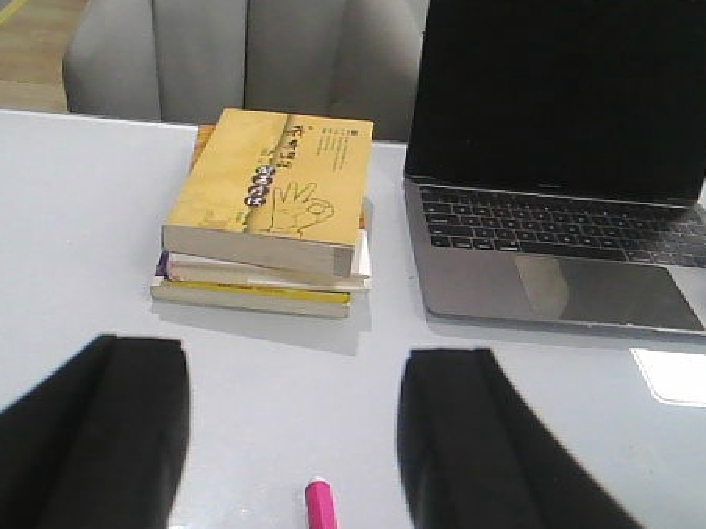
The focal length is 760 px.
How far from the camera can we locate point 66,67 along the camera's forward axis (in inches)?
35.72

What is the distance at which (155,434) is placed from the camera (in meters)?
0.09

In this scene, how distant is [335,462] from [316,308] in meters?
0.14

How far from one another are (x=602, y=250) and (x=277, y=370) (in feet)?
1.08

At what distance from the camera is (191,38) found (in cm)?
102.1

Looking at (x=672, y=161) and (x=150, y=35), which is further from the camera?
(x=150, y=35)

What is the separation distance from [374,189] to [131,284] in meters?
0.27

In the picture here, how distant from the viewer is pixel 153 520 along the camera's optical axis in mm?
87

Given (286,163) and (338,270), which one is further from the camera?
(286,163)

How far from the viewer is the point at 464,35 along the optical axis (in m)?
0.70

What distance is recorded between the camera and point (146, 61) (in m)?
0.99

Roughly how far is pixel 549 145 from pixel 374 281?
0.25m

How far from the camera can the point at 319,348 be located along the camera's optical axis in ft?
1.86

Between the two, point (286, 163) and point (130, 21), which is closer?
point (286, 163)

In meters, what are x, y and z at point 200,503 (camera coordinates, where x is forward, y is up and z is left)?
(0.449, -0.138, 0.088)

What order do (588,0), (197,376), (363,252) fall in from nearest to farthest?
(197,376) → (363,252) → (588,0)

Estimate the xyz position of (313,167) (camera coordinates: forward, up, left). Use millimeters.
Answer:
(645, 82, 34)

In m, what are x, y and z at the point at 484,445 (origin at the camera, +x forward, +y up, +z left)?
(0.088, -0.020, -0.015)

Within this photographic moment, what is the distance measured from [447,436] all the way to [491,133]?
27.19 inches

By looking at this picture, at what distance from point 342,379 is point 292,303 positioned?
0.253 feet

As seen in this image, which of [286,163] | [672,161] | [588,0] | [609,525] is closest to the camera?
[609,525]

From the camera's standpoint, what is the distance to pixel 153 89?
101.2 centimetres

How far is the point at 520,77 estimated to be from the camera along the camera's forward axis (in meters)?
0.73
